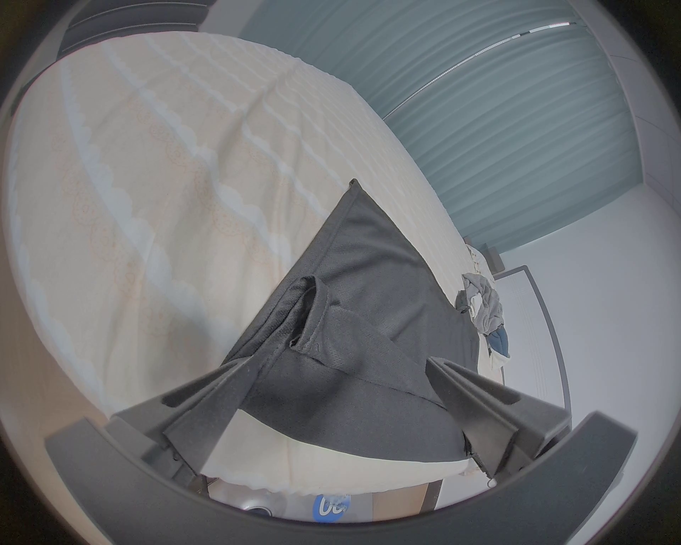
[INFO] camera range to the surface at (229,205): 4.8 inches
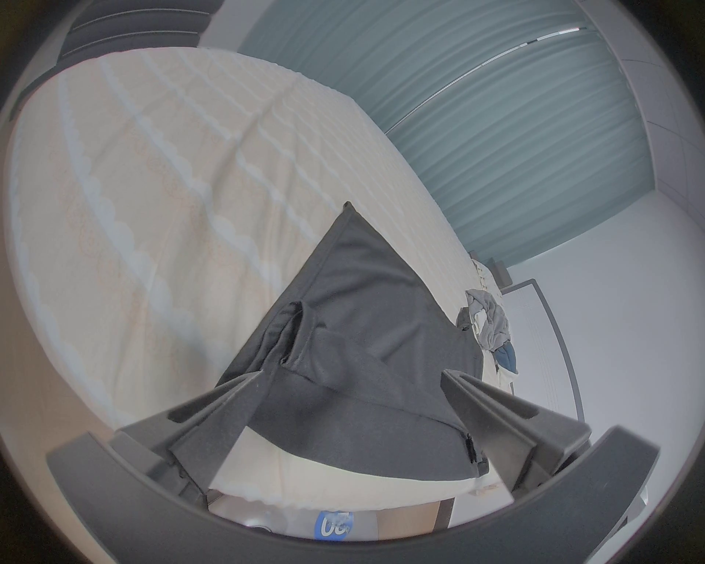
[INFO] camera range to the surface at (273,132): 9.0 inches
